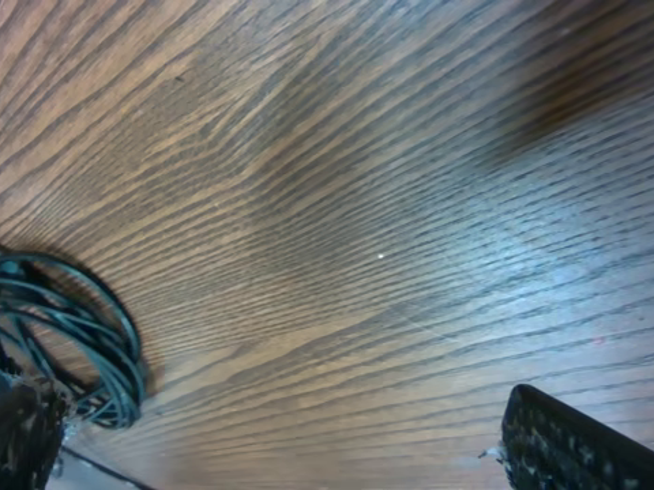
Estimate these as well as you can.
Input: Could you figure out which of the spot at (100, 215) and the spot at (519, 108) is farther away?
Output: Comparing the spot at (100, 215) with the spot at (519, 108), the object at greater depth is the spot at (100, 215).
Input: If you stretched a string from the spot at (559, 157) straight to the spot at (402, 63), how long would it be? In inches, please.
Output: Measured in 3D, the distance from the spot at (559, 157) to the spot at (402, 63) is 1.9 inches.
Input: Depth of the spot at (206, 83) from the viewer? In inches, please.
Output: The camera is separated from the spot at (206, 83) by 5.4 inches.
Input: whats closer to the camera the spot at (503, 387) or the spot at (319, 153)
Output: Measured from the camera, the closer of the spot at (503, 387) and the spot at (319, 153) is the spot at (319, 153).
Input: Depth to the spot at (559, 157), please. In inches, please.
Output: From where the picture was taken, the spot at (559, 157) is about 4.7 inches away.
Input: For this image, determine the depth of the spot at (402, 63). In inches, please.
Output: Relative to the camera, the spot at (402, 63) sits at a depth of 4.6 inches.
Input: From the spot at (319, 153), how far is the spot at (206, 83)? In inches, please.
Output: Taking depth into account, the spot at (319, 153) and the spot at (206, 83) are 1.7 inches apart.
